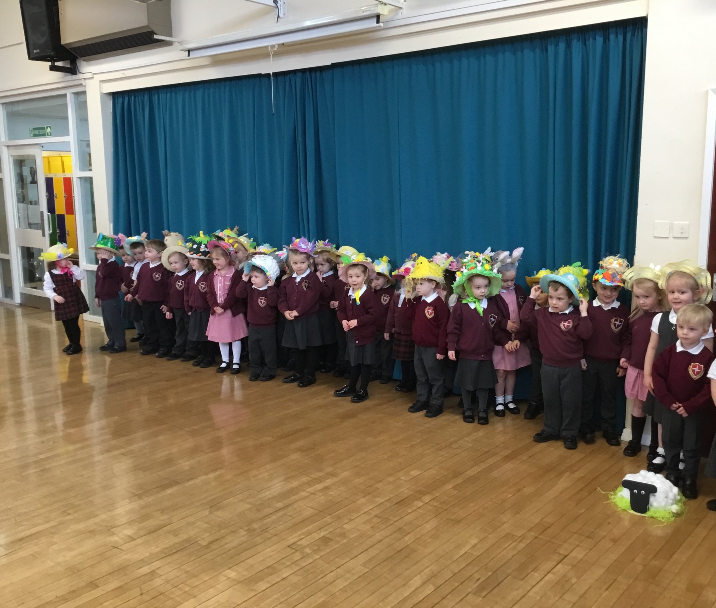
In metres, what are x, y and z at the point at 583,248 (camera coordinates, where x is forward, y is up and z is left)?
(4.73, 0.39, -1.58)

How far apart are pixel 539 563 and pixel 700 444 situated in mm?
1310

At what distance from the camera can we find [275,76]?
250 inches

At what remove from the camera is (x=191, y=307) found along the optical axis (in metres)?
6.36

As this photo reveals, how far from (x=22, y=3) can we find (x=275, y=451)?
6807 mm

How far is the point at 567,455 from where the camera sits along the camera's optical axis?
163 inches

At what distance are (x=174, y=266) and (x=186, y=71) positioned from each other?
2.07 m

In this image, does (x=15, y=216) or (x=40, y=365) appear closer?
(x=40, y=365)

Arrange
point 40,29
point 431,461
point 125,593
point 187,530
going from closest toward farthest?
point 125,593, point 187,530, point 431,461, point 40,29

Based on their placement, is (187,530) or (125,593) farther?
(187,530)

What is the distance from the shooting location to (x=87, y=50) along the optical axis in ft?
25.3

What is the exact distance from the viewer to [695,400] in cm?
352

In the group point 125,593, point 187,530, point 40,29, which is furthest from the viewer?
point 40,29

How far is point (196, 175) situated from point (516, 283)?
380 centimetres

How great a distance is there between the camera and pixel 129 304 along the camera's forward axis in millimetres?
7129

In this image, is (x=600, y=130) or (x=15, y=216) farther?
(x=15, y=216)

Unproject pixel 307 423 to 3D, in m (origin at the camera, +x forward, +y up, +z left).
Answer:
(4.77, -0.85, 0.36)

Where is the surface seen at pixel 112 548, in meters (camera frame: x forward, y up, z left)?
(3.15, -1.14, 1.14)

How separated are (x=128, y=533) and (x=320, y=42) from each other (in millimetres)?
4296

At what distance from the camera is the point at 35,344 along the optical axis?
7.28 metres

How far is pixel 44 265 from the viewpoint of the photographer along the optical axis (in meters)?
9.39

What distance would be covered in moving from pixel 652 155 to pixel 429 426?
2.27m

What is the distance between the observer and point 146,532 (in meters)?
3.29
